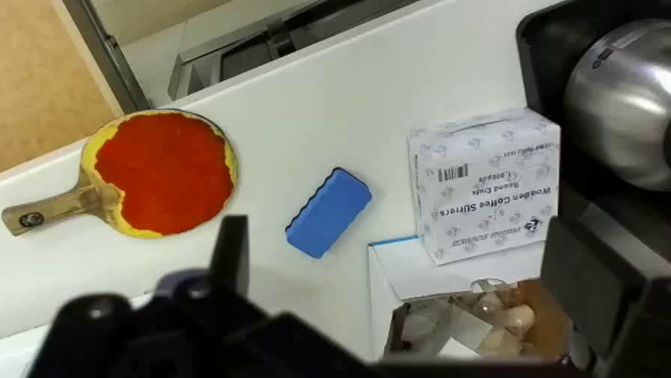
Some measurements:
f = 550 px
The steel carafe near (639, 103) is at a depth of 58.7 centimetres.
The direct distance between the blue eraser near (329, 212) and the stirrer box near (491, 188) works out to 18.6 centimetres.
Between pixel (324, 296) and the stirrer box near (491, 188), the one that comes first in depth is the stirrer box near (491, 188).
